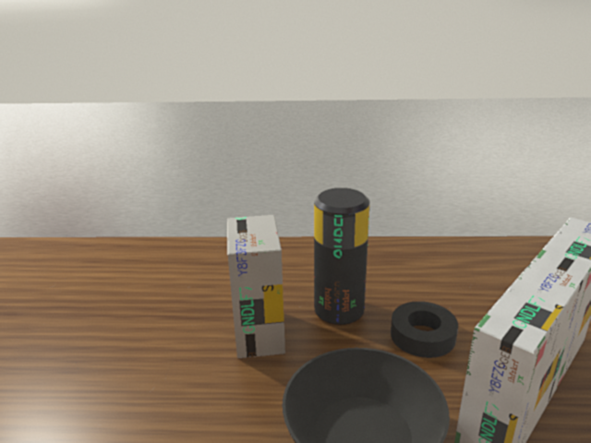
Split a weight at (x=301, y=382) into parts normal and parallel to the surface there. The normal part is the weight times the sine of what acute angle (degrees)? Approximately 26°
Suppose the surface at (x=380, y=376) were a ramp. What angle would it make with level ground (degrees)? Approximately 53°
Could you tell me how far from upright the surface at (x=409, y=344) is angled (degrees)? Approximately 0°
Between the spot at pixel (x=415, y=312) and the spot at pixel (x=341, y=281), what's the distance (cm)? Approximately 8.4cm
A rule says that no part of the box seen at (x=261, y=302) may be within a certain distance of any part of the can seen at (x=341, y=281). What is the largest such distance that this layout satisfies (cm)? Approximately 3.7cm
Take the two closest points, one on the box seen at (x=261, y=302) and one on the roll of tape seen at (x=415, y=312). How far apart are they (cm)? Approximately 10.6cm
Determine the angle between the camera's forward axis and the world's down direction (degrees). Approximately 62°
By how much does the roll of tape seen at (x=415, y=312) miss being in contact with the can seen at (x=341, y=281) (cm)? Approximately 3.2cm
